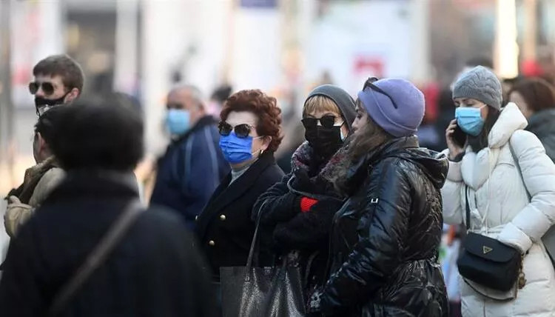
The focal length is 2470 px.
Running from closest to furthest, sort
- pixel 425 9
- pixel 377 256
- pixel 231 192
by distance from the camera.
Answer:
pixel 377 256 → pixel 231 192 → pixel 425 9

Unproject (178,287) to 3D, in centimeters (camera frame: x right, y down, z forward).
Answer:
(-31, 41, 781)

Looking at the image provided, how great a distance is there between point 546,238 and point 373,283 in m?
3.38

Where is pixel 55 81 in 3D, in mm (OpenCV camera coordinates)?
(-1226, -428, 13633)

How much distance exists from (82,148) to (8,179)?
22.2 meters

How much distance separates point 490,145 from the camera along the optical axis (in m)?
13.6

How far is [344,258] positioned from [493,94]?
318 cm

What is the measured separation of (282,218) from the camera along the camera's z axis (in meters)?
12.0

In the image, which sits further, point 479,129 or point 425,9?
point 425,9

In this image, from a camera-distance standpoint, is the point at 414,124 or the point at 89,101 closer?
the point at 89,101

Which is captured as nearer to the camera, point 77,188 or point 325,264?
point 77,188

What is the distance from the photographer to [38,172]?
39.1 ft

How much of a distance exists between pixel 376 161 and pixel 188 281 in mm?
3199

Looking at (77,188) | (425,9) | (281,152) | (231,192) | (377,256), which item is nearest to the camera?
(77,188)

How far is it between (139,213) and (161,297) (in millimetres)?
275

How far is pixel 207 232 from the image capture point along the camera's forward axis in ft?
44.2

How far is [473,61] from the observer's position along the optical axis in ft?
68.8

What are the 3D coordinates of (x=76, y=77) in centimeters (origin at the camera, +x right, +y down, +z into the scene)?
(-112, -45, 1376)

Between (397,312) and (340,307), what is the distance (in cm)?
27

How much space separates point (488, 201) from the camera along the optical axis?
13.5 metres

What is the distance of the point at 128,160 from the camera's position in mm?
7883

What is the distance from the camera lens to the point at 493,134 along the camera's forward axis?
1355 centimetres

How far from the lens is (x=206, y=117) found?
65.0 feet
